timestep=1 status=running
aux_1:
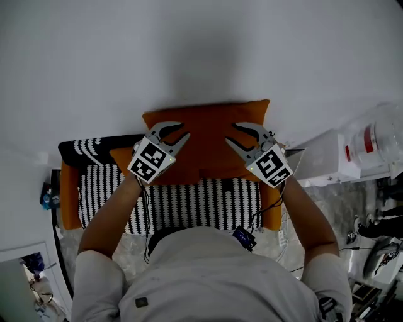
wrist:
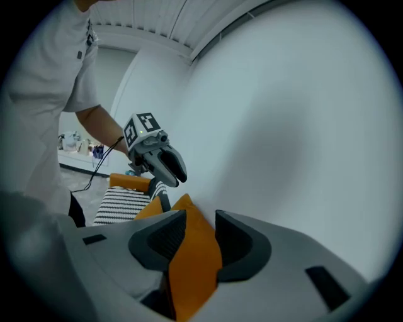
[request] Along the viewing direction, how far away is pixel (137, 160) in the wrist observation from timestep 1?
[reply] Approximately 0.198 m.
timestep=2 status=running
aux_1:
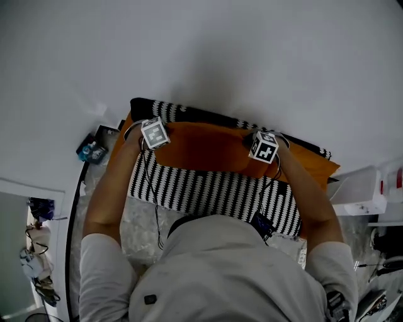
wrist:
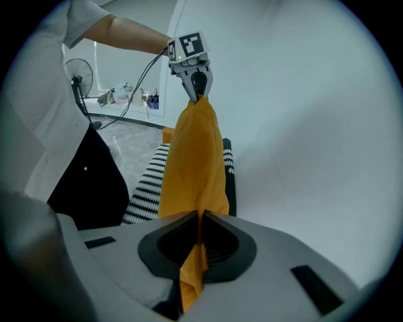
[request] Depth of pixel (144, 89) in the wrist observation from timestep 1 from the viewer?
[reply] It's 1.212 m away.
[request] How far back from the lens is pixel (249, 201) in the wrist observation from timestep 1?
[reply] I'd say 0.258 m.
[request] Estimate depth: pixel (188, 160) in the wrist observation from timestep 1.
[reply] Depth: 0.670 m.
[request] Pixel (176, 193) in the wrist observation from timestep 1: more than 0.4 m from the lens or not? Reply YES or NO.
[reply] YES
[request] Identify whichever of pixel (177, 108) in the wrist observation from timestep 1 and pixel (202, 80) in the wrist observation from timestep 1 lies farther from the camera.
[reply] pixel (177, 108) in the wrist observation from timestep 1
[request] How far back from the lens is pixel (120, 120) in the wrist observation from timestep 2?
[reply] Depth: 1.534 m.
